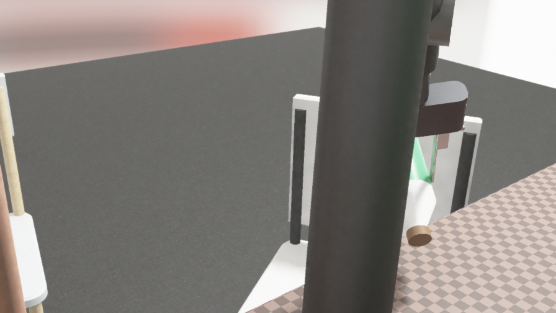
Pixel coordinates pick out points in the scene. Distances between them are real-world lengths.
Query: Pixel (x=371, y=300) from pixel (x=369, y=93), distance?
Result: Roughly 115 mm.
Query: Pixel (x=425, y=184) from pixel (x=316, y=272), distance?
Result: Roughly 479 mm.
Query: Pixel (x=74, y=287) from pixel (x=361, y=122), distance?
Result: Roughly 2005 mm.
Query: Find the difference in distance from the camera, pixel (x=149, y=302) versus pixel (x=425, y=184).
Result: Roughly 1244 mm.
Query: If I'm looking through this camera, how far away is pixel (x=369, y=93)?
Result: Roughly 291 mm.
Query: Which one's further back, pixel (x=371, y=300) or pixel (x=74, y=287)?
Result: Pixel (x=74, y=287).
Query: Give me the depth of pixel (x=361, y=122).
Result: Roughly 296 mm.
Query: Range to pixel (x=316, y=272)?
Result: Roughly 333 mm.
